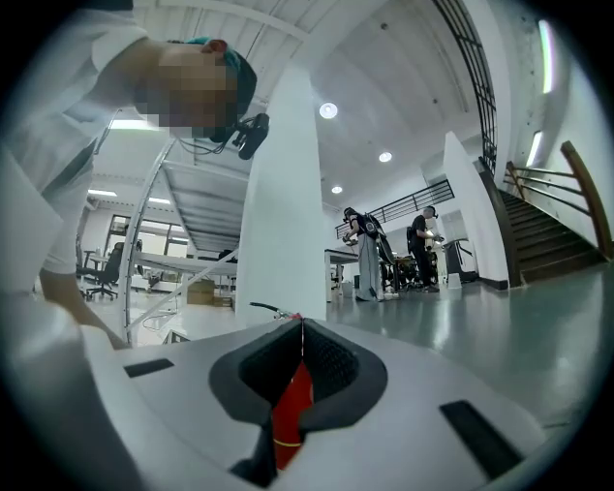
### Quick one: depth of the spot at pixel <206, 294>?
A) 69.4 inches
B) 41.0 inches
A) 69.4 inches

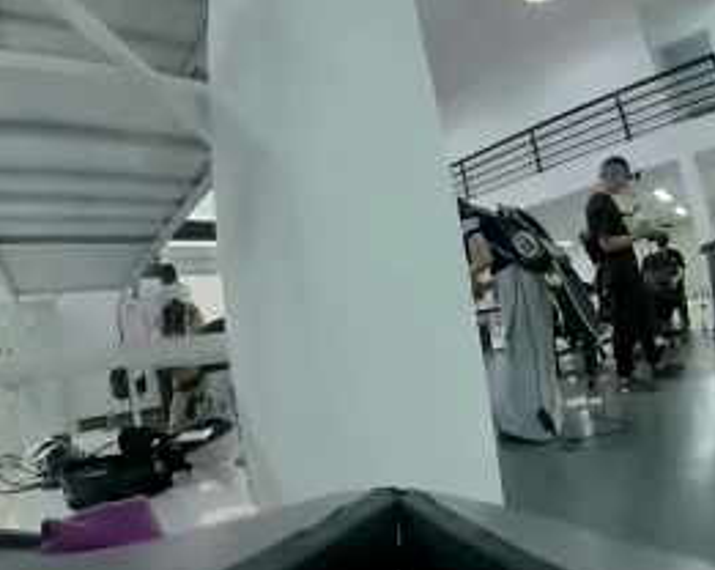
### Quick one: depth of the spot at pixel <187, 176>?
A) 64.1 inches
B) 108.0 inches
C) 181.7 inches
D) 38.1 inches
D) 38.1 inches

